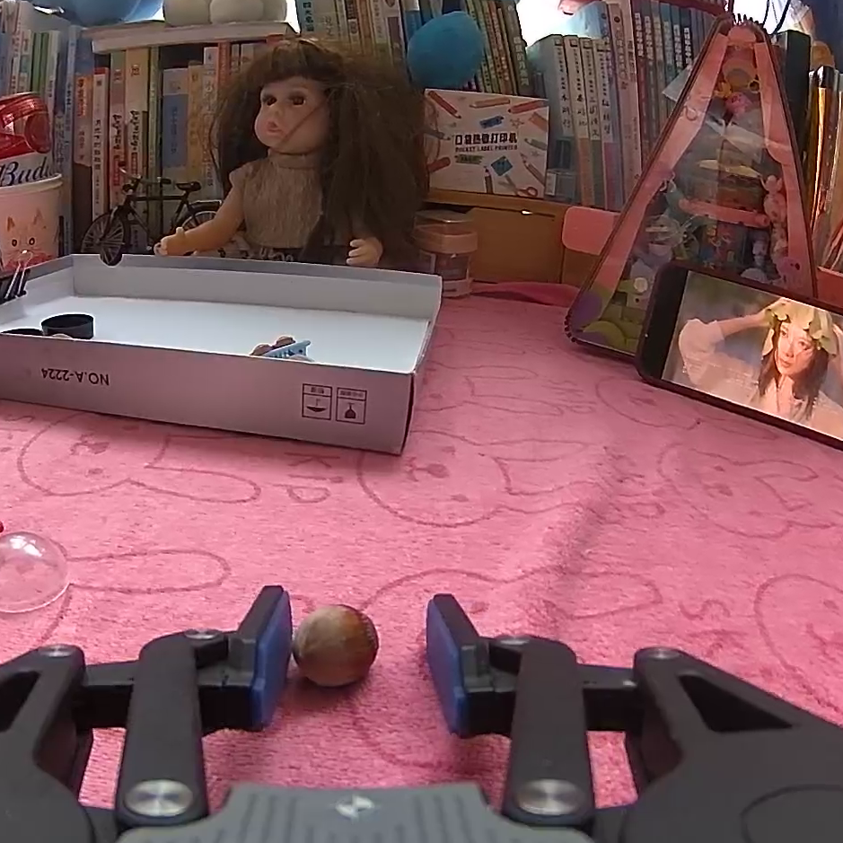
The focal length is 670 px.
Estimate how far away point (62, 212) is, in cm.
62.3
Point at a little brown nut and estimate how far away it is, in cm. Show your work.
Pixel: (335, 644)
Edges: (336, 604), (336, 688)
Span in the image = 688 - 604 = 84 px
True span ~ 2.1 cm
Distance = focal length * true span / span in the image = 670 * 2.1 / 84 = 16.8 cm
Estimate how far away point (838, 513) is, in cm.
24.8
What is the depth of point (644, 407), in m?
0.353
